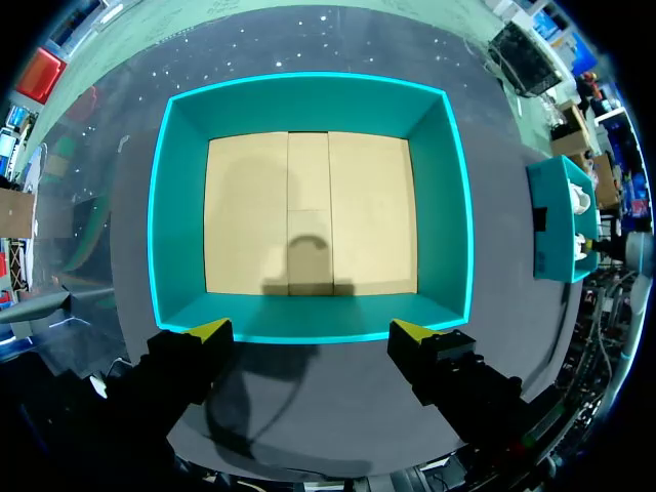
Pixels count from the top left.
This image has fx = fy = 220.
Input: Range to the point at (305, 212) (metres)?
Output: 0.331 m
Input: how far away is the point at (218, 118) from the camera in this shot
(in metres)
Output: 0.261 m
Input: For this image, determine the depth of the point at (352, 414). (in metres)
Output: 0.345 m
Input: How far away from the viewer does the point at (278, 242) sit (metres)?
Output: 0.330 m
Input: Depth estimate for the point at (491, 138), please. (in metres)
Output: 0.344 m
